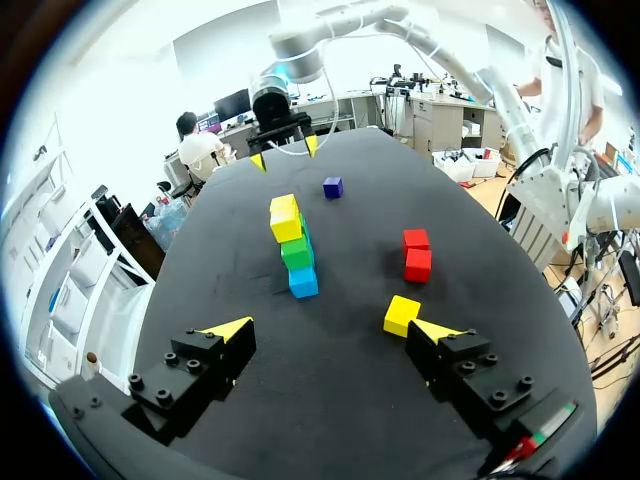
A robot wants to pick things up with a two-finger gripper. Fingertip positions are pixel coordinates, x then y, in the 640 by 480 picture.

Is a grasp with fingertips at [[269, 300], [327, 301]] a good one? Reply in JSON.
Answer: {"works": false, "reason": "misses"}

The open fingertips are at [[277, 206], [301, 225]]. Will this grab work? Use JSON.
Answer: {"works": false, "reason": "finger_hits_object"}

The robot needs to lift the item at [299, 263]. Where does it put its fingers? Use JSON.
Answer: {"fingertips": [[270, 243], [312, 231]]}

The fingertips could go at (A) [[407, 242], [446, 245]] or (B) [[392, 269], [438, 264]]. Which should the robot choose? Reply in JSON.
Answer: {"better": "B", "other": "finger_hits_object"}

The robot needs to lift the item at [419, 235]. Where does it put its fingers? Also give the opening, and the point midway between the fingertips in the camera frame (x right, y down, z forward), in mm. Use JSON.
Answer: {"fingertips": [[396, 259], [434, 260]], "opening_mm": 54, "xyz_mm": [115, 20, 265]}

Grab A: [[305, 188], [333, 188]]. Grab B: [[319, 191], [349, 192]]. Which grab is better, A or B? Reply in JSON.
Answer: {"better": "B", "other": "finger_hits_object"}

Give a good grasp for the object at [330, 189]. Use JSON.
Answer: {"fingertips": [[321, 191], [346, 191]]}

